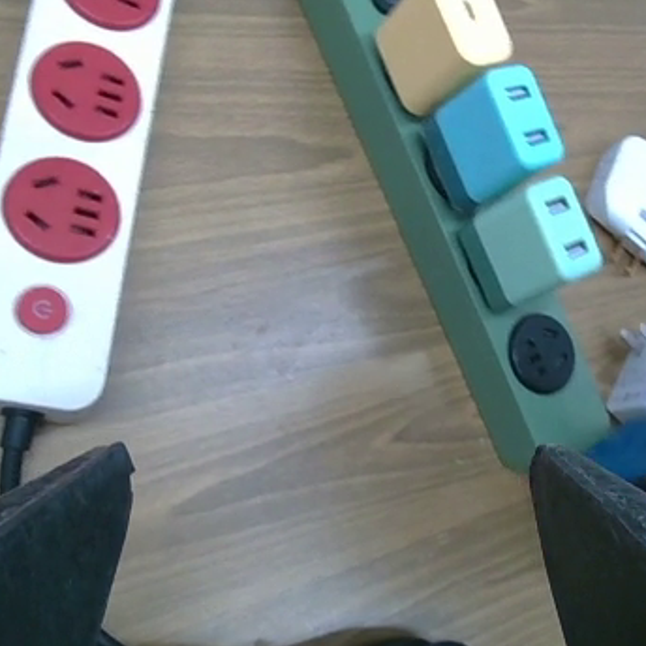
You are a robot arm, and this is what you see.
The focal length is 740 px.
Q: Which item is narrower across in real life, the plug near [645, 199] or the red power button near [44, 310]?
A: the red power button
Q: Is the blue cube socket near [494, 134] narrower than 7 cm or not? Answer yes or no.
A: yes
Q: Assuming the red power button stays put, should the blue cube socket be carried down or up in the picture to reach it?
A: down
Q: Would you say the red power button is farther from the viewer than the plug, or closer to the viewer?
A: closer
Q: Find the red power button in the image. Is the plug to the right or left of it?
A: right
